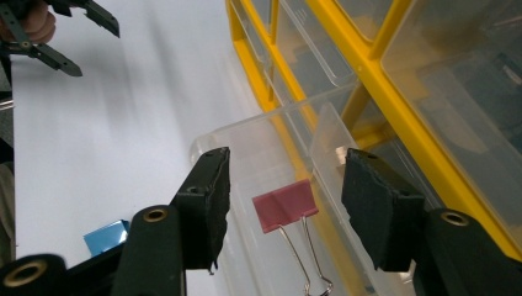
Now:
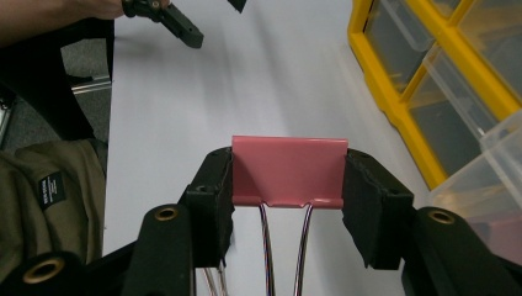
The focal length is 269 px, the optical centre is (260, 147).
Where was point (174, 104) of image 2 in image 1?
[78, 122]
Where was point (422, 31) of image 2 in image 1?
[263, 46]
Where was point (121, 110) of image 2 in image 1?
[25, 134]
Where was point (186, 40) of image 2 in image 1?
[66, 71]
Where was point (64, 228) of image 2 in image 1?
out of view
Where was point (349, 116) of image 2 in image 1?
[234, 115]
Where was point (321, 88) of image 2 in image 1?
[212, 92]
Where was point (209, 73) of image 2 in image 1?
[111, 89]
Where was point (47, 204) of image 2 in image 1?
out of view
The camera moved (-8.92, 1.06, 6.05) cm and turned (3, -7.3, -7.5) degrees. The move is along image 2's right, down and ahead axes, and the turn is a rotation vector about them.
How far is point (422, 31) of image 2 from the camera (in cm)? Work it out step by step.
In image 1: (263, 46)
Lens distortion: small
Corrected for the turn = (263, 46) rotated by (-3, 7.3, 7.5) degrees = (309, 64)
Disparity in x = 309 - 422 = -113 px
Pixels from centre = 309 - 260 = 49 px
Depth = (focal length * move right - pixels from centre * move ahead) / disparity = (269 * (-8.92) - 49 * 6.05) / (-113) = (-2399.48 - 296.45) / (-113) = -2695.93 / (-113) = 23.9 cm
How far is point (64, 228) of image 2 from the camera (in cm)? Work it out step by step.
In image 1: out of view, so can't triangulate
Estimated depth ≈ 31.2 cm
